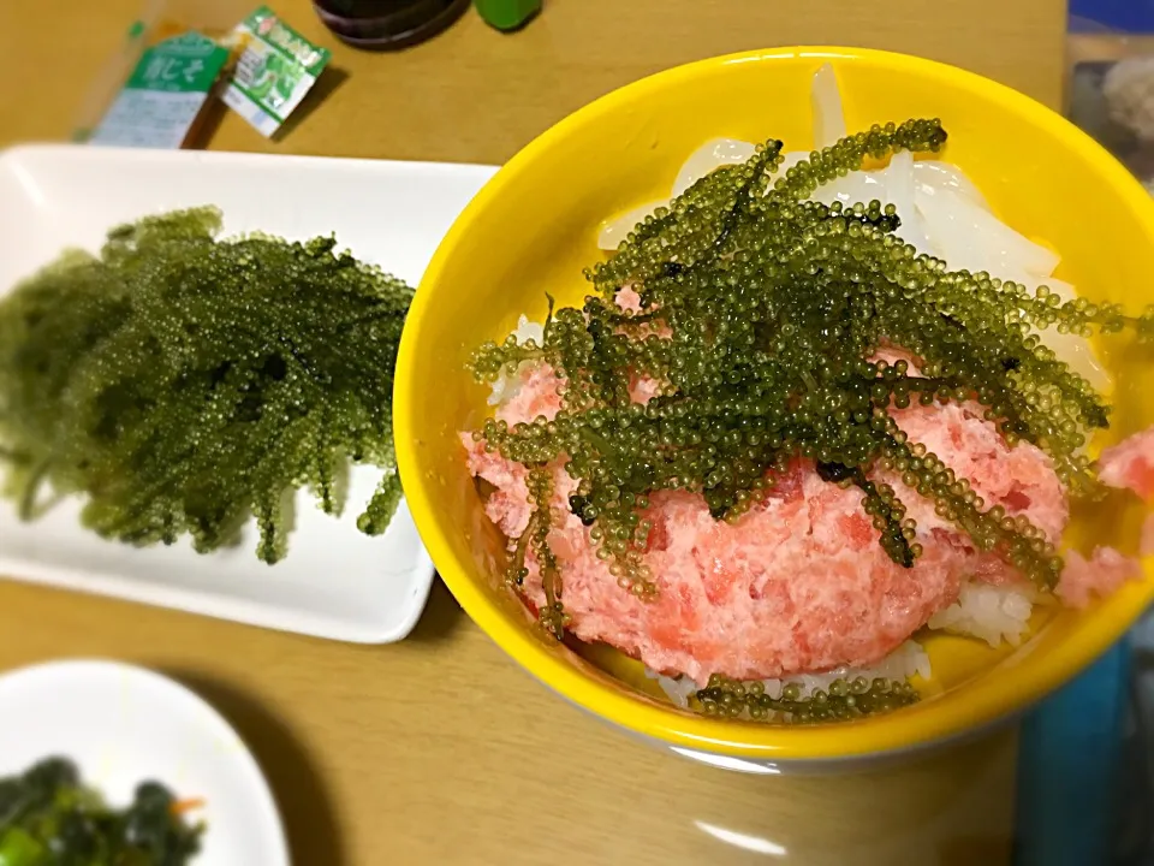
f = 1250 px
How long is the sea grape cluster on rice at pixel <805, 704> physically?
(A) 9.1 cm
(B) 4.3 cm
B
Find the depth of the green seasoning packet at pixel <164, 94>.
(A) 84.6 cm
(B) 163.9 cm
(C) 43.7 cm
C
